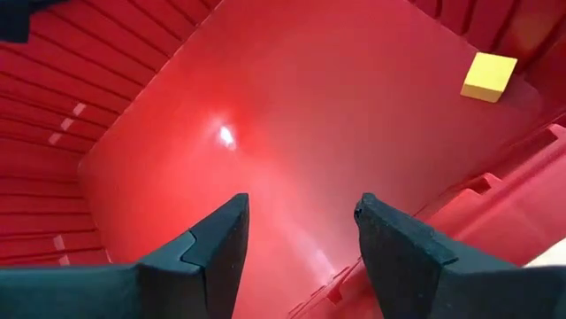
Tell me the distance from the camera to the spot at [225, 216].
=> 3.3 inches
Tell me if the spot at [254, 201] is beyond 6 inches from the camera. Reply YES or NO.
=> YES
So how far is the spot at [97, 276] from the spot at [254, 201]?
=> 10.1 inches
